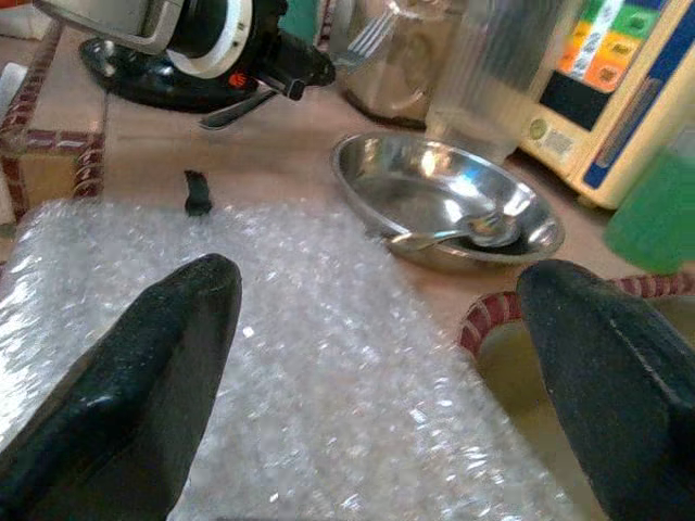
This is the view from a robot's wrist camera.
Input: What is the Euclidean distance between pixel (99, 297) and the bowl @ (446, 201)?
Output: 10.0 inches
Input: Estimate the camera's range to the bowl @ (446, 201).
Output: 13.5 inches
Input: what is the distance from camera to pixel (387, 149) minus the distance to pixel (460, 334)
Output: 4.6 inches
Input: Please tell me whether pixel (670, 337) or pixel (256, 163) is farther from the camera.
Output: Pixel (256, 163)
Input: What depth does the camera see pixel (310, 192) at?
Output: 12.0 inches
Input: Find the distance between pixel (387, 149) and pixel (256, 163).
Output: 4.1 inches
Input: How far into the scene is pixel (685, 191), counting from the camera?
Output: 12.1 inches
